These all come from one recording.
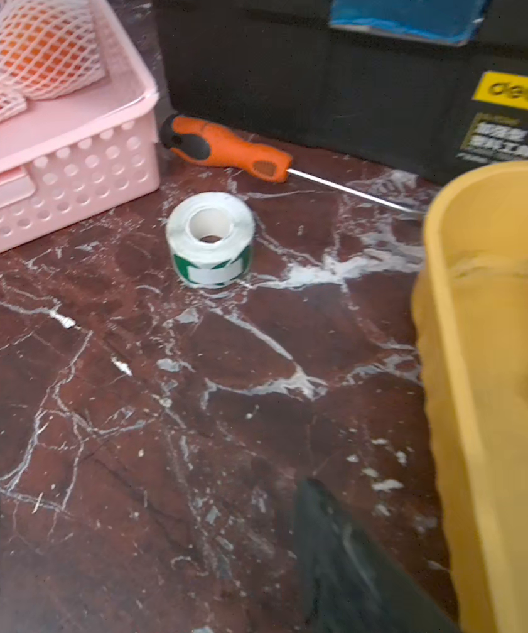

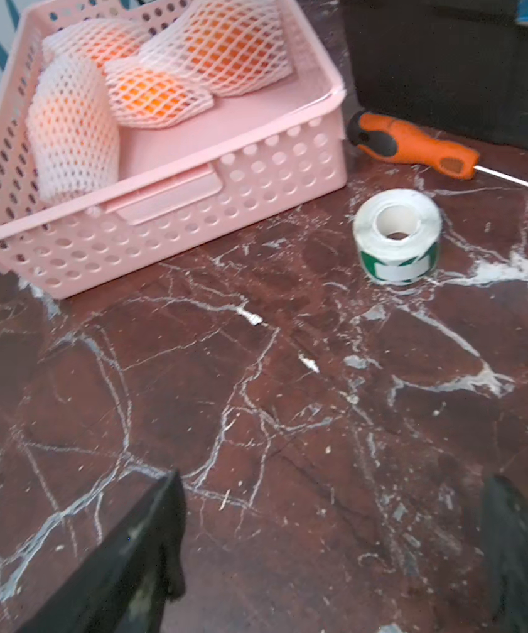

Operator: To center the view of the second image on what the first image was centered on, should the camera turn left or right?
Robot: right
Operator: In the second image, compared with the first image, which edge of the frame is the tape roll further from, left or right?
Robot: left
